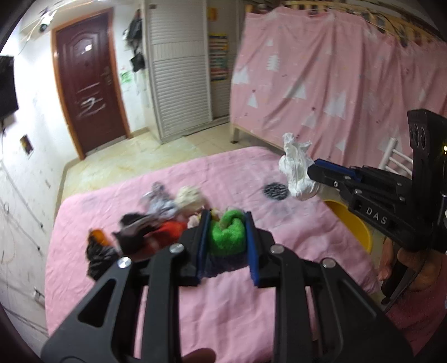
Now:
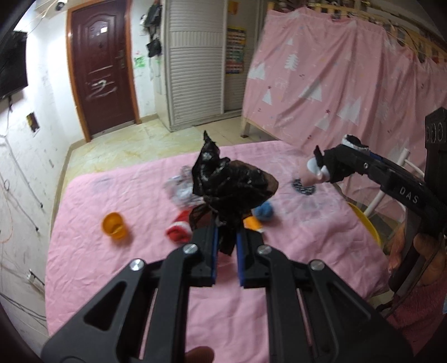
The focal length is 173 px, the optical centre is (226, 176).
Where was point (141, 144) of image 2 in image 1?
[133, 158]
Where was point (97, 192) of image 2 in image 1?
[84, 211]
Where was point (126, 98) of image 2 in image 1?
[115, 114]
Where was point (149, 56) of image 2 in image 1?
[134, 70]
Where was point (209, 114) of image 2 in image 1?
[198, 123]
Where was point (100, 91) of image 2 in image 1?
[89, 109]
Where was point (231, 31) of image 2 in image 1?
[212, 39]
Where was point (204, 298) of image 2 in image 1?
hidden
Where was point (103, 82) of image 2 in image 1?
[92, 100]
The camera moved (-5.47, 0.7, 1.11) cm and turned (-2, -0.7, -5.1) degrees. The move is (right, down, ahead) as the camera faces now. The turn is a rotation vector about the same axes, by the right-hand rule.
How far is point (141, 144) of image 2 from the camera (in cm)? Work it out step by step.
Match in image 1: (133, 158)
Lens distortion: too large to triangulate
Estimated depth ≈ 179.5 cm
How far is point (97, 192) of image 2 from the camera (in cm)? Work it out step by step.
Match in image 1: (84, 211)
Lens distortion: too large to triangulate
Estimated depth ≈ 27.2 cm
